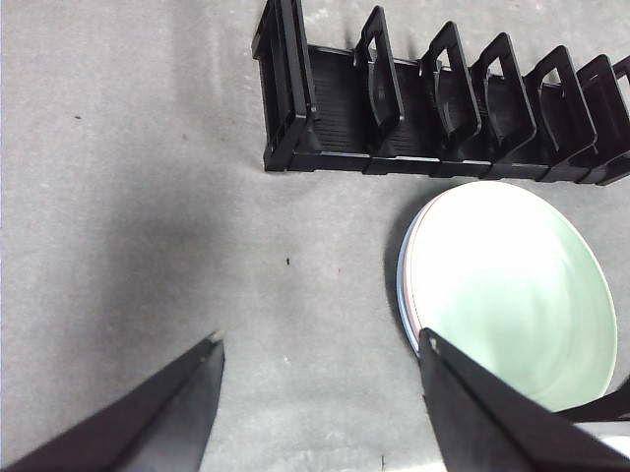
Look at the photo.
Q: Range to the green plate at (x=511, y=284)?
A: about 41.0 cm
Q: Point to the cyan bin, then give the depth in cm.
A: I can't spot any cyan bin.
